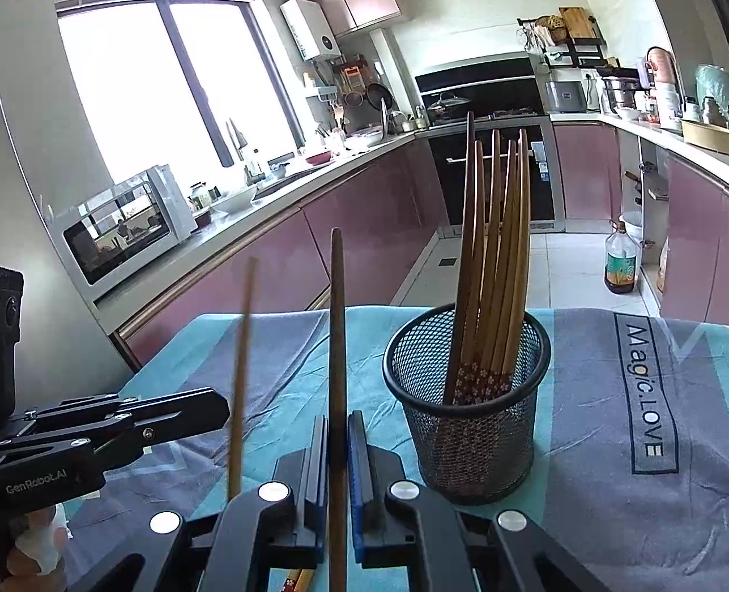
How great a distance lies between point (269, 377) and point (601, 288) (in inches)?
65.81

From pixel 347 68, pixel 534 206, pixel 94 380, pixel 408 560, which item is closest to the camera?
pixel 408 560

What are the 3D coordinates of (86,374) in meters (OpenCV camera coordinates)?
(-0.469, 0.118, 0.441)

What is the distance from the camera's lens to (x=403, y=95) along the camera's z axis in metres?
2.38

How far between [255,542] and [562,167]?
2.31 m

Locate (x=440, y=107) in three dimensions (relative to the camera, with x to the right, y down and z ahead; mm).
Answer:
(518, -1254, 2020)

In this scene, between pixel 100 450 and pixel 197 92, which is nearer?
pixel 100 450

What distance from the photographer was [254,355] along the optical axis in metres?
0.40

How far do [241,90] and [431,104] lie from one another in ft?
4.47

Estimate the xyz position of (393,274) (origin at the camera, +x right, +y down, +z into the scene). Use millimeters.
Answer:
(147, -112, 1771)

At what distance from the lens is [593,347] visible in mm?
250

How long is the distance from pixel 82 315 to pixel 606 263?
1888mm

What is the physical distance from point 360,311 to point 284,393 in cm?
13.0

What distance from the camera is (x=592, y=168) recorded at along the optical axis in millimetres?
1693

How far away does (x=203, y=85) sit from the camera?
4.906ft

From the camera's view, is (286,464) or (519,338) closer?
(286,464)

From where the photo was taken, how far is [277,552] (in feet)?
0.19

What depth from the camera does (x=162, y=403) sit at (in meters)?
0.13

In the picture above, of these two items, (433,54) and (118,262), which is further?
(433,54)

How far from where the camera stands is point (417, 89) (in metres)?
2.36

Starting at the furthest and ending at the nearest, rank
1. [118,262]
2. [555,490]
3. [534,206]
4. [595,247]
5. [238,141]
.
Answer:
[534,206], [595,247], [238,141], [118,262], [555,490]

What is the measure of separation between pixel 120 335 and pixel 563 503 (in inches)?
29.47

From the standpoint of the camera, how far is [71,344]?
0.42 meters
